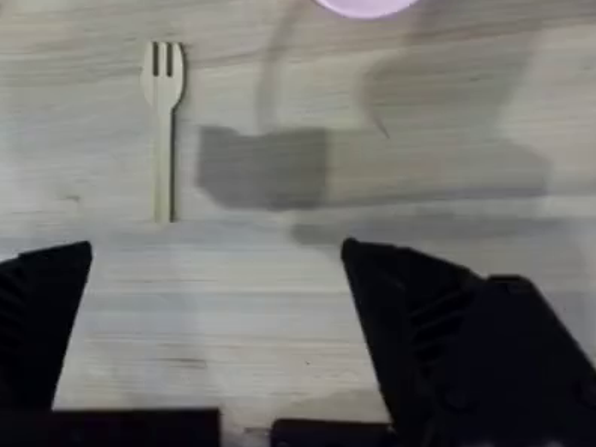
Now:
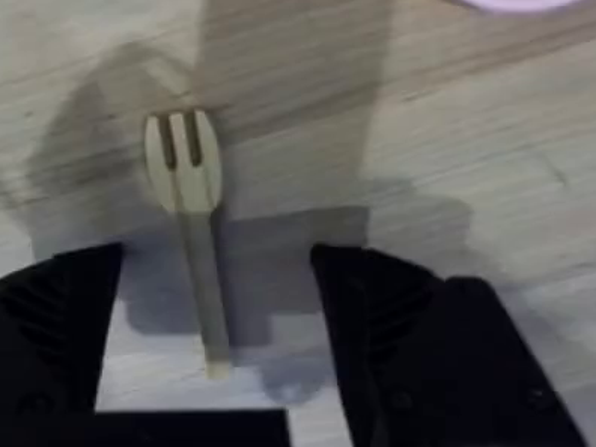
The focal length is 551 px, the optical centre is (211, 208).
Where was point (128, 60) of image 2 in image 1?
[144, 9]
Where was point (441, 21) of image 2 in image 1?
[317, 18]
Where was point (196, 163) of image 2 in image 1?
[169, 75]
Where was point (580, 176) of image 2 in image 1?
[396, 133]
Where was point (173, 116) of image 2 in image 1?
[161, 44]
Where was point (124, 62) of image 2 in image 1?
[142, 9]
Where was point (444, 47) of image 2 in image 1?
[318, 34]
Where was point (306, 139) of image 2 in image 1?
[234, 74]
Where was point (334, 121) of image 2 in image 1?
[252, 66]
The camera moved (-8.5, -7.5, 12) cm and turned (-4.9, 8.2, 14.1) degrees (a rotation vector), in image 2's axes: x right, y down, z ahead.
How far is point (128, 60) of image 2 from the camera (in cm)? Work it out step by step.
Same point in image 1: (144, 9)
Lens distortion: small
Corrected for the turn = (144, 9) rotated by (4.9, -8.2, -14.1) degrees = (2, -20)
Disparity in x = 2 - 128 = -126 px
Pixels from centre = 2 - 211 = -209 px
Depth = (focal length * move right - pixels from centre * move ahead) / disparity = (551 * (-8.5) - (-209) * 12) / (-126) = (-4683.5 - (-2508)) / (-126) = -2175.5 / (-126) = 17.3 cm
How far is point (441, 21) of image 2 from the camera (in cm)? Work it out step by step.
Same point in image 1: (317, 18)
Lens distortion: small
Corrected for the turn = (317, 18) rotated by (4.9, -8.2, -14.1) degrees = (184, -45)
Disparity in x = 184 - 441 = -257 px
Pixels from centre = 184 - 211 = -27 px
Depth = (focal length * move right - pixels from centre * move ahead) / disparity = (551 * (-8.5) - (-27) * 12) / (-257) = (-4683.5 - (-324)) / (-257) = -4359.5 / (-257) = 17.0 cm
